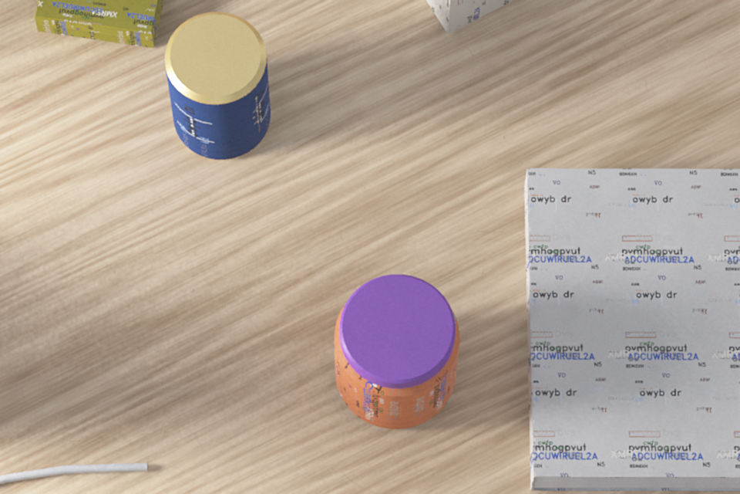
distance from camera to the jar at x=396, y=351?
1. 1.92 m
2. 0.90 m
Answer: 1.
how far is it the spot at x=262, y=51 to the jar at x=396, y=351
1. 0.25 m
2. 0.53 m
3. 0.12 m
Answer: 1.
distance camera the can at x=218, y=85
1. 1.99 m
2. 0.44 m
3. 4.25 m
4. 0.93 m
Answer: 1.
How far away from the viewer does the spot at x=385, y=47 sit?
1. 3.21 m
2. 2.12 m
Answer: 2.
how far away is the can at x=218, y=85 from the spot at x=570, y=271
1. 0.69 m
2. 0.19 m
3. 0.45 m
4. 0.29 m
Answer: 4.
